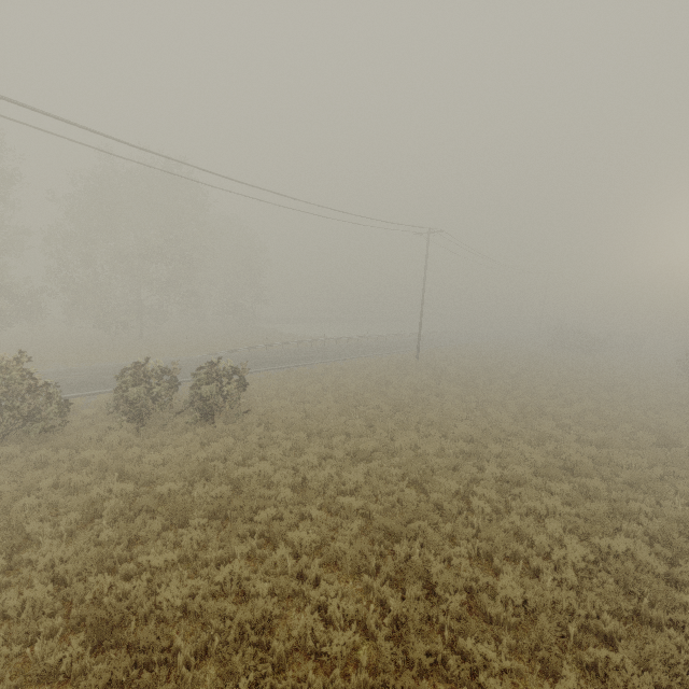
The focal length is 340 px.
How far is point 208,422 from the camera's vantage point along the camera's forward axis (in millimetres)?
14656

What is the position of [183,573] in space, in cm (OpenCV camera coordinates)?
(-337, 479, 721)

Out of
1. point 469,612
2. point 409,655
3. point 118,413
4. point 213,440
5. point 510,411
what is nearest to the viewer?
point 409,655

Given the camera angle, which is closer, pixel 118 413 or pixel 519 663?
pixel 519 663

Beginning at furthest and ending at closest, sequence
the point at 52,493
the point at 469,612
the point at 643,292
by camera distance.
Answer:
the point at 643,292, the point at 52,493, the point at 469,612

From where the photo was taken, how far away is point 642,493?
10.7m

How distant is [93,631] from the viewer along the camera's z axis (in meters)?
5.64

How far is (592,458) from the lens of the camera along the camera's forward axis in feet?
43.7

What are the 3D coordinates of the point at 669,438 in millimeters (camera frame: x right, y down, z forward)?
(13757, 3993, 14602)

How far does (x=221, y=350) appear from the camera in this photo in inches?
1302

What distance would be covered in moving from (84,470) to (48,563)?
4.08 m

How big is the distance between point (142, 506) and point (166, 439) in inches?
169

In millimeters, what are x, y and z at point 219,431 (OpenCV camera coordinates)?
(-5128, 3543, 14086)

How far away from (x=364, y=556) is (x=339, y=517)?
2.01 meters

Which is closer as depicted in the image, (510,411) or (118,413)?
(118,413)

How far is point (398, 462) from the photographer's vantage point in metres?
12.1

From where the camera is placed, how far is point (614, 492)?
35.0 ft

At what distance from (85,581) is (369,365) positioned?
2311cm

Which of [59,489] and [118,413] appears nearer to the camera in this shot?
[59,489]

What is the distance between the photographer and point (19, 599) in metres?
6.07

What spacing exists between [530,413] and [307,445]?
40.5 ft

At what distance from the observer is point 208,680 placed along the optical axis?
16.2 ft
